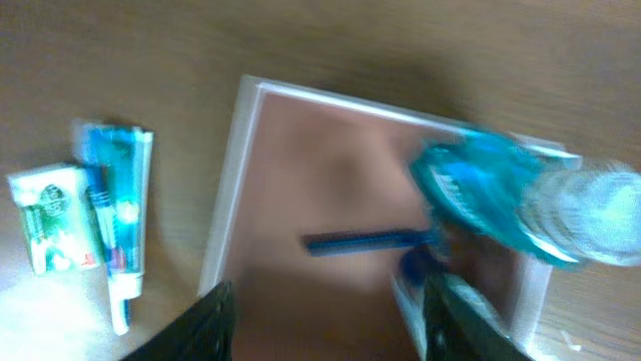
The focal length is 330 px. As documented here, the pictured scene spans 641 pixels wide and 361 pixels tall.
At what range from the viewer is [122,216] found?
0.280 metres

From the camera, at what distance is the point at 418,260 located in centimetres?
28.3

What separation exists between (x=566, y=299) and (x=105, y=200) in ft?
1.346

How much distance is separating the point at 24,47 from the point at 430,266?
0.424m

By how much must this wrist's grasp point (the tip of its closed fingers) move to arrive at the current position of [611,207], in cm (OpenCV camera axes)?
(9.7, -2.6, 1.2)

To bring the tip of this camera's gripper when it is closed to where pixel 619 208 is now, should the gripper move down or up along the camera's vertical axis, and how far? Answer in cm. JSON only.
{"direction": "up", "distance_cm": 2.6}

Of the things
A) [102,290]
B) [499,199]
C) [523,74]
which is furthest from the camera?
[102,290]

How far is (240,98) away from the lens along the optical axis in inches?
11.33

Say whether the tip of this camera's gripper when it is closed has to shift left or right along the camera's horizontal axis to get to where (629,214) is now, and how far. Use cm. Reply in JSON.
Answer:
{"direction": "right", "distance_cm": 10.2}

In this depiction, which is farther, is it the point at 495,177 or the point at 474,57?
the point at 474,57

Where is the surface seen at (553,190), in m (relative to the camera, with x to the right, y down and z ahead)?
(0.091, 0.004, 0.124)

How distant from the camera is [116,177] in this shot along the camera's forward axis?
281 millimetres

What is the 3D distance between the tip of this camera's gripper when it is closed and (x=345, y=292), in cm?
20.6

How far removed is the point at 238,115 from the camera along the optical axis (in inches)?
11.36

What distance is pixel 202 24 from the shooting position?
0.287 m

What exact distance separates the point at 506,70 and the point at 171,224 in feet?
1.057

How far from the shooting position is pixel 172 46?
290 millimetres

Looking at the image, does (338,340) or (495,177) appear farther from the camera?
(338,340)

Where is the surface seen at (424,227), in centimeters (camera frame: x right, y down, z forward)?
(9.2, 4.1, 28.2)

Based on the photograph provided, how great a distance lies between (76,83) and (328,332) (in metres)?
0.325

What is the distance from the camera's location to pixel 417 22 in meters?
0.276

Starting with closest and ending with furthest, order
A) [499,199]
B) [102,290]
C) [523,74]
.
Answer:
[499,199] < [523,74] < [102,290]

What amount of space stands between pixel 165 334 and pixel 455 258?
266mm

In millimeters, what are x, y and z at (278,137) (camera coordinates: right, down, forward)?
(-34, -37, 287)

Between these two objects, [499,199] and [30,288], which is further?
[30,288]

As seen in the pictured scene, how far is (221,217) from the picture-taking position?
0.293 meters

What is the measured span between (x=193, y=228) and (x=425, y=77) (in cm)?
24.4
